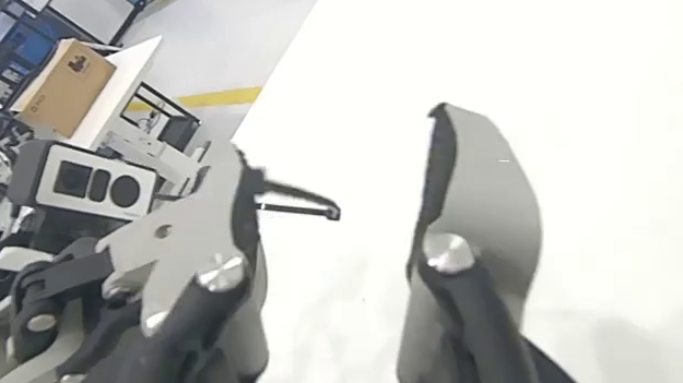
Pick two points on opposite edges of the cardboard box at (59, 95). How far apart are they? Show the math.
Actual size ≈ 31.0 cm
Opposite edges: (36, 128), (92, 48)
Apparent size = √((92 - 36)² + (128 - 48)²) = 98 px
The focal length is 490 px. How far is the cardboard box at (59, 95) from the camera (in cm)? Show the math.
Distance from the camera = focal length · actual size / apparent size = 490 · 31.0 / 98 = 155.0 cm
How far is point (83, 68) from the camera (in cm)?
159.6
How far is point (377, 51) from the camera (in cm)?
50.8
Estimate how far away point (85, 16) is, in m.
4.69
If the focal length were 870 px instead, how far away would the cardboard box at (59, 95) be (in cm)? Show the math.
Distance from the camera = focal length · actual size / apparent size = 870 · 31.0 / 98 = 275.2 cm
